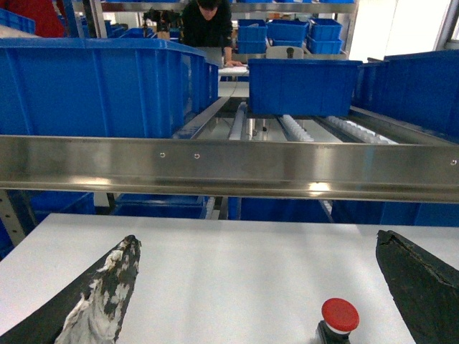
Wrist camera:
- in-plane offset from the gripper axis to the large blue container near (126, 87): left 0.177 m and down 0.035 m
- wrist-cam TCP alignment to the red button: right 0.100 m and down 0.209 m
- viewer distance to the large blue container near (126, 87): 0.443 m
